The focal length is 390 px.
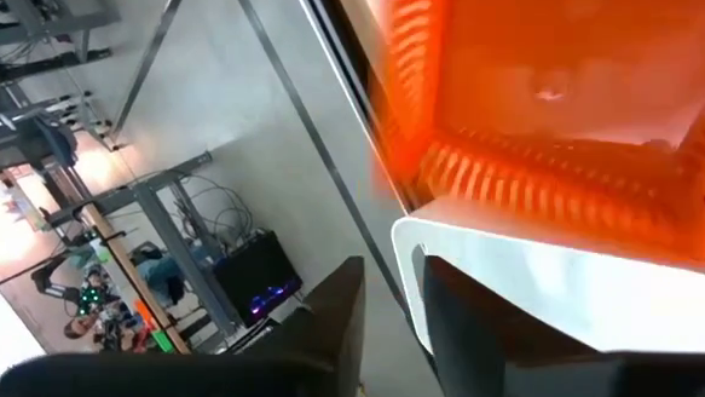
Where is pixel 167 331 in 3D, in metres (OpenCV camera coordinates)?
(-1.233, 0.884, 2.608)

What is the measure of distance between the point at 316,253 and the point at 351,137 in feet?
3.13

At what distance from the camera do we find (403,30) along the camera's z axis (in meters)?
0.24

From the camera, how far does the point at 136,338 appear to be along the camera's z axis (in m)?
2.94

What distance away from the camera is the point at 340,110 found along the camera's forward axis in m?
1.62

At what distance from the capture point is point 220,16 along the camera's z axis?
1841 millimetres

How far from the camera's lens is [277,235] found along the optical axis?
8.521ft

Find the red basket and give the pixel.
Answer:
(554,96)

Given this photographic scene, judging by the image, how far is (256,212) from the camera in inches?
104.13

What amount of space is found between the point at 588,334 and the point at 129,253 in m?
2.98

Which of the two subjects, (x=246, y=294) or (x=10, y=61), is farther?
(x=10, y=61)

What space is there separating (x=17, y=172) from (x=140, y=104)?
4.953 feet

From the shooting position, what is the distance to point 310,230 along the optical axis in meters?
2.28

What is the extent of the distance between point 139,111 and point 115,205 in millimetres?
980

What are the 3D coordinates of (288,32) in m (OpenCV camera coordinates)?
(-0.258, -0.670, 1.597)

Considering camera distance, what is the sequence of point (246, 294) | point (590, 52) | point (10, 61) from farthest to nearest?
point (10, 61), point (246, 294), point (590, 52)

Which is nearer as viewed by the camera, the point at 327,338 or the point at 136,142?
the point at 327,338

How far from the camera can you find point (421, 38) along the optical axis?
0.25 m
